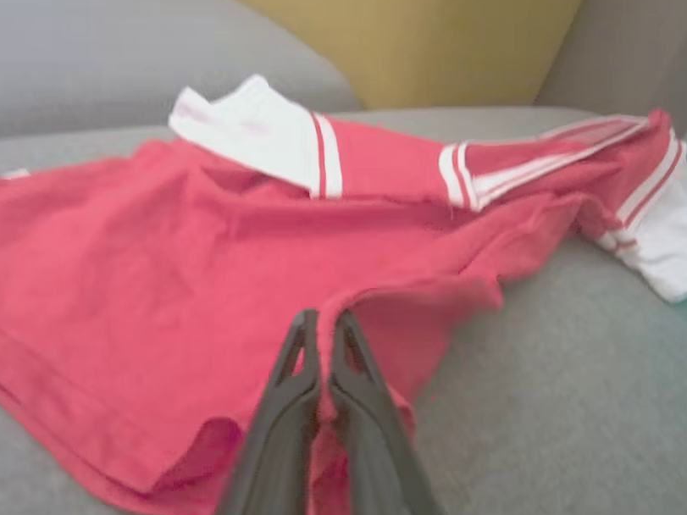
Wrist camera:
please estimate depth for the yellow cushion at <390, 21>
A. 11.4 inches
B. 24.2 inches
B

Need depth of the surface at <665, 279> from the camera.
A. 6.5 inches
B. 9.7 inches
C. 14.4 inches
B

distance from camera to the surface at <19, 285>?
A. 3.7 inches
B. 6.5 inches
B

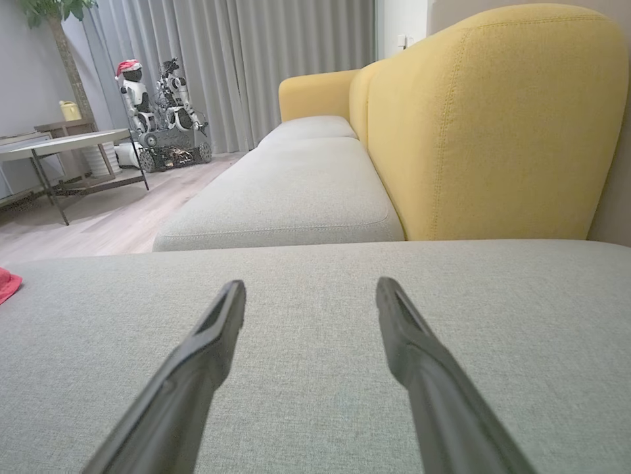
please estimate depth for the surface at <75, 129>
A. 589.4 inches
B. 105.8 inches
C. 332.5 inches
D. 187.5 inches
B

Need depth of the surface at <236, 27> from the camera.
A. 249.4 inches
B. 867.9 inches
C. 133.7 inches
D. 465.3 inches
C

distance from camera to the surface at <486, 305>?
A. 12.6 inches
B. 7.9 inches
A

